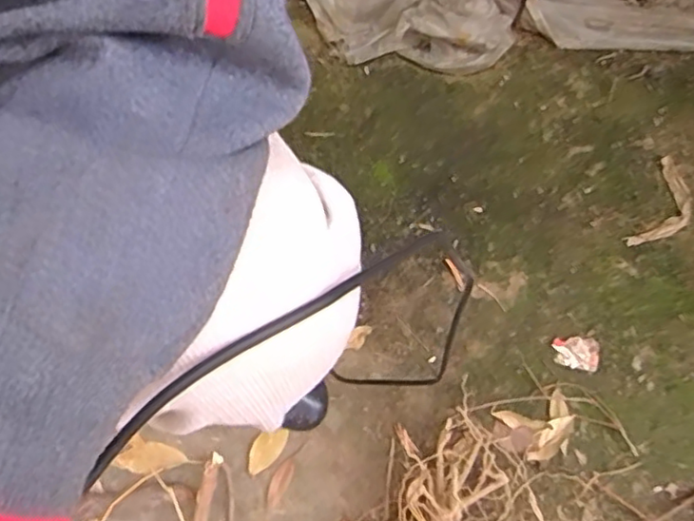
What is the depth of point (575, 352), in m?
0.690
